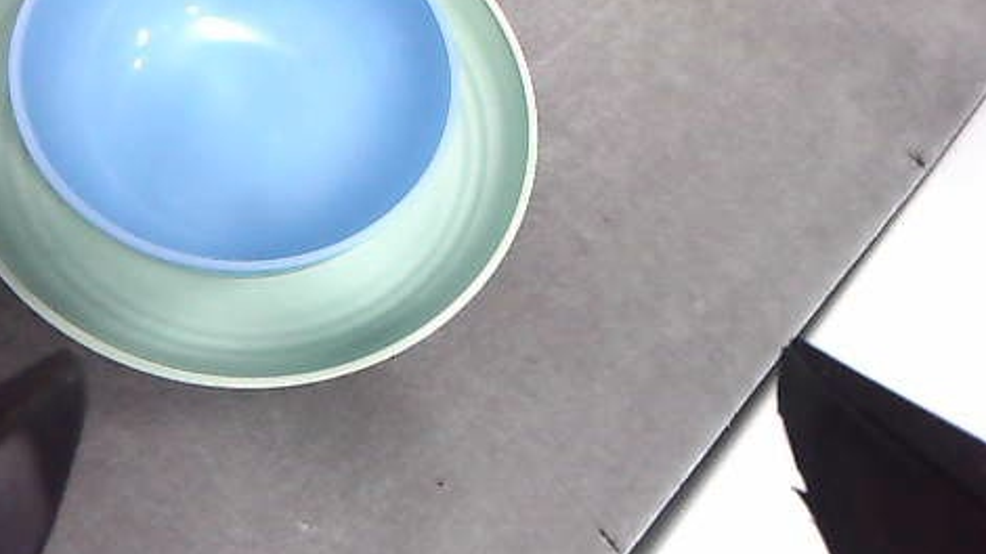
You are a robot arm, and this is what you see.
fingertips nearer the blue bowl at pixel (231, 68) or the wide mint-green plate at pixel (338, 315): wide mint-green plate
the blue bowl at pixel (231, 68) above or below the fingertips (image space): above
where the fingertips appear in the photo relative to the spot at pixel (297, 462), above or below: above
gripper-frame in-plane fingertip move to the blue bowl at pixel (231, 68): 76 mm to the left, then 26 mm down
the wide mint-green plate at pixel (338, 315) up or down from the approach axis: down
